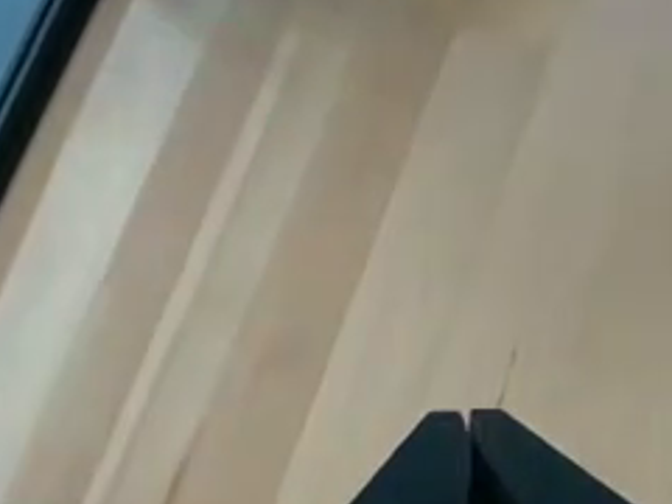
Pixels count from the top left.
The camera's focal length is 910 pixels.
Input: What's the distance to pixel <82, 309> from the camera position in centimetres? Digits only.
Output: 44
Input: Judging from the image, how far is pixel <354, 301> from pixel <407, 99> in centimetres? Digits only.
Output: 9
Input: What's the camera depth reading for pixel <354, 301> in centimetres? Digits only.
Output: 36
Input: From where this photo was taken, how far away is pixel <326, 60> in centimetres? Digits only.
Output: 43
